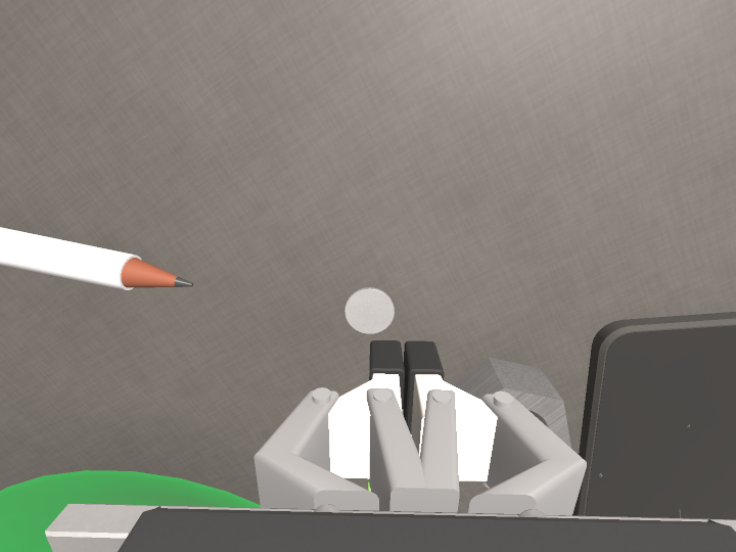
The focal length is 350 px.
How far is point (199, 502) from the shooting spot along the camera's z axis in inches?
6.44

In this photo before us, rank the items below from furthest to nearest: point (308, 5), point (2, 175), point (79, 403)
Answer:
point (79, 403)
point (2, 175)
point (308, 5)

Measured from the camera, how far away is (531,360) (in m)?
0.145

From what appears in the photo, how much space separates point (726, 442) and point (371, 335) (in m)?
0.151

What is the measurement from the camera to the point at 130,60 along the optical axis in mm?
114

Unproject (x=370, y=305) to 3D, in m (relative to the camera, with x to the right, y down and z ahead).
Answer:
(0.001, 0.011, 0.137)

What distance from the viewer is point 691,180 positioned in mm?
120

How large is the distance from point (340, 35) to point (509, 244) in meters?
0.089

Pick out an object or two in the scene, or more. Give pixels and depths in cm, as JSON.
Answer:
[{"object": "phone", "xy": [661, 419], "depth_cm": 14.2}, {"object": "coin", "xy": [369, 311], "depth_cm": 13.8}, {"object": "marker", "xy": [82, 262], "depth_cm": 12.5}]

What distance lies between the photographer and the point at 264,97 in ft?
0.382

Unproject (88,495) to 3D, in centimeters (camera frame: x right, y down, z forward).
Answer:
(-12.8, 10.0, 16.2)

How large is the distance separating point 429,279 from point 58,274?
135mm

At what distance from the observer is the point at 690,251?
12.8 centimetres

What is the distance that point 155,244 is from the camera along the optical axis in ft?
0.443

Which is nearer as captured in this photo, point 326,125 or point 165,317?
point 326,125

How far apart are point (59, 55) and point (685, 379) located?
249 mm

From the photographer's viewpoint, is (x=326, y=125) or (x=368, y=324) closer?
(x=326, y=125)

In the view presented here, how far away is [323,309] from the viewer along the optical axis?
14.1 centimetres
